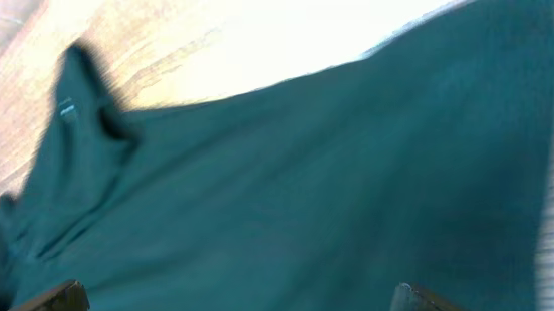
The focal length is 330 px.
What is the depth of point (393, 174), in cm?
22.2
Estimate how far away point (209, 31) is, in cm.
28.4
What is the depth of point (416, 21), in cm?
21.0
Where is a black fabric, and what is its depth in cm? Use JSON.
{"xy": [240, 214], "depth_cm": 28.1}
